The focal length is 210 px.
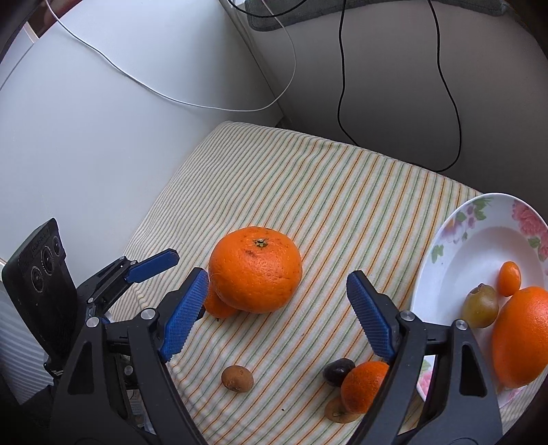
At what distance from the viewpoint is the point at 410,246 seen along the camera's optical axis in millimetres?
147

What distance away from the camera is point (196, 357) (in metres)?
0.166

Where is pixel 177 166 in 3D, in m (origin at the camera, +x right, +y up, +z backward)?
(-0.179, 0.091, -0.346)

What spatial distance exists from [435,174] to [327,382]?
0.208 metres

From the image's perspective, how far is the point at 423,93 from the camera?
221mm

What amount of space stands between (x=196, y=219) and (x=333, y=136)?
35.8cm

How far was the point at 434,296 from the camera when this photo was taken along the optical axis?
0.105m

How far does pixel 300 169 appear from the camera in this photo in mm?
227

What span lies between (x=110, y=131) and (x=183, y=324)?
0.316 metres

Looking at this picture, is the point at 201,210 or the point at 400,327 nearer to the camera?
the point at 400,327

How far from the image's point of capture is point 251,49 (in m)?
0.337

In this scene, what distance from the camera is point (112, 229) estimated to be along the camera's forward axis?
0.284 m

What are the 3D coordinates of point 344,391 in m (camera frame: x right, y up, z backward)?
(0.042, -0.107, -0.091)

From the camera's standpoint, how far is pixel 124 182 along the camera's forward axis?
27.8 centimetres

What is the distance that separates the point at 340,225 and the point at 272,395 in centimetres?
16.3

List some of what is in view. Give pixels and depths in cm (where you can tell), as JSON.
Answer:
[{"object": "large orange", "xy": [255, 269], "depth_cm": 13.3}, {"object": "floral plate", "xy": [445, 260], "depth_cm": 11.0}, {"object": "lone brown fruit", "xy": [237, 377], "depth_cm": 12.8}, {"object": "olive-brown fruit", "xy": [480, 305]}, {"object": "dark plum-like fruit", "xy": [338, 371], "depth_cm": 11.0}, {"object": "tiny orange fruit", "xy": [509, 278]}]

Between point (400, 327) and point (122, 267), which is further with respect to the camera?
point (122, 267)

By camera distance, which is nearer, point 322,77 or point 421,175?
point 421,175
